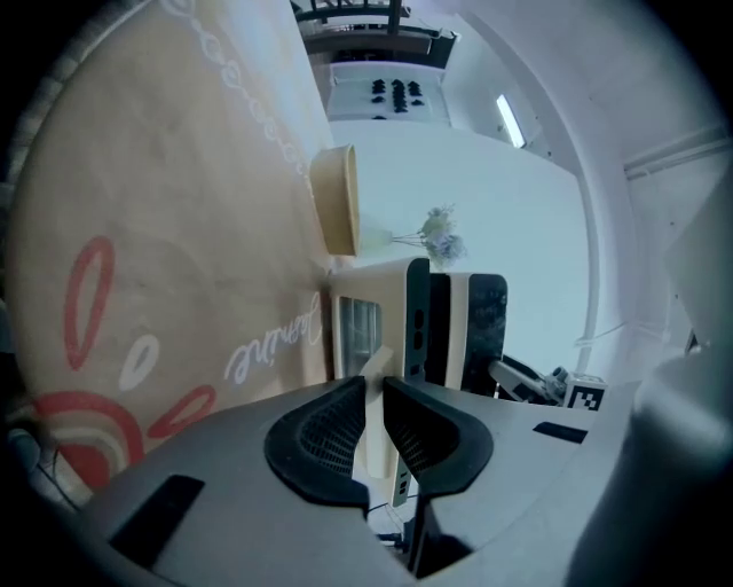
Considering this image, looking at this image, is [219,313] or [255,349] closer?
[219,313]

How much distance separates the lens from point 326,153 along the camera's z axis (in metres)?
0.173

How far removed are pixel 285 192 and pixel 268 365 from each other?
0.135 meters

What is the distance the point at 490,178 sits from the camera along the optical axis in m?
0.571

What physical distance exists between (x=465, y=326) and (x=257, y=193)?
0.890 ft

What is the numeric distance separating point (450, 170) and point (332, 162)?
64.3cm

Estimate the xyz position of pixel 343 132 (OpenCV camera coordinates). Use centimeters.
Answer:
(-11.5, -66.3, 56.6)

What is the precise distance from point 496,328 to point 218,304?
1.024 ft

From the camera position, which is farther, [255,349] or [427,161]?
[427,161]

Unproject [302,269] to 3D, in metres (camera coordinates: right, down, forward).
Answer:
(-0.069, -0.022, 0.169)

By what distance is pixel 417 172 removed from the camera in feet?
1.893

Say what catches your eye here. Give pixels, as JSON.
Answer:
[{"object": "cream door handle", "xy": [379, 364]}]

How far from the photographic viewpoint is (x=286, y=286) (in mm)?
137

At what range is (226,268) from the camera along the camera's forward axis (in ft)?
0.230

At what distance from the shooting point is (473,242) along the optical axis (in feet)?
1.949

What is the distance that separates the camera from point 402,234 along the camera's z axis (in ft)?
1.919

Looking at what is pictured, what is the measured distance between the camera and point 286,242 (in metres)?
0.133

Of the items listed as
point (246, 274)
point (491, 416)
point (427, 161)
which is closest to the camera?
point (491, 416)
